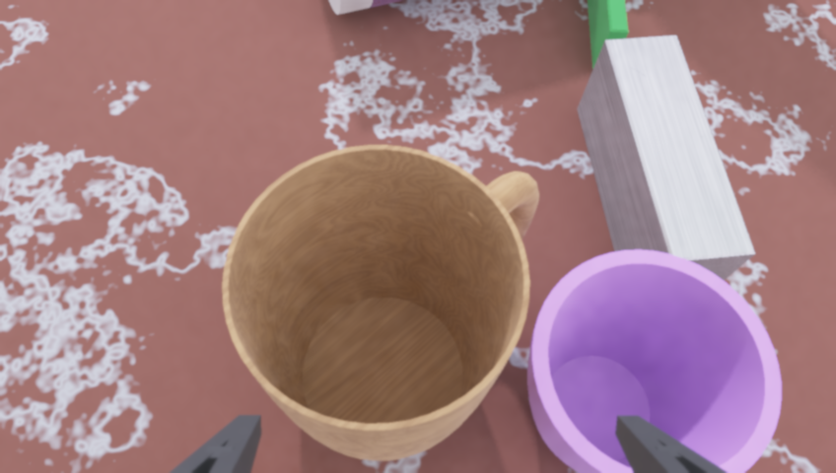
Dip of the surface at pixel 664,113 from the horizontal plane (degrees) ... 0°
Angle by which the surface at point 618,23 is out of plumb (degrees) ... 90°
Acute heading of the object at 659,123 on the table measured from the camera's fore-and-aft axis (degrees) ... 11°
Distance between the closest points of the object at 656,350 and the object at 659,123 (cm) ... 1.0 centimeters
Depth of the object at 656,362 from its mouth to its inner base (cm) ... 6.1 centimeters
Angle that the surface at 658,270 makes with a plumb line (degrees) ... 5°
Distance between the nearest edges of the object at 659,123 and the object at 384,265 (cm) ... 4.5 centimeters
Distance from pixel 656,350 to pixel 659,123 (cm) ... 8.2 centimeters
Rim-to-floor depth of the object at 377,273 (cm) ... 9.5 centimeters
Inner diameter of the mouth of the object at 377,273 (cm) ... 7.1 centimeters
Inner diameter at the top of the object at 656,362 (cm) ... 6.1 centimeters
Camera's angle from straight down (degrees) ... 26°
